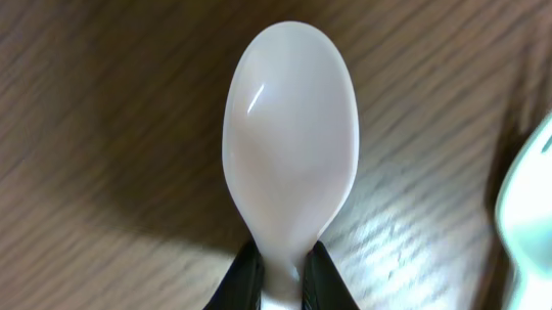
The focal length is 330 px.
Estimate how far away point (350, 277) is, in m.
0.10
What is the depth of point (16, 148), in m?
0.09
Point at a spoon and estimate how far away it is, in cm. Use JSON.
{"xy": [289, 123], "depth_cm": 8.0}
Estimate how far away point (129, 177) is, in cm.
9.2
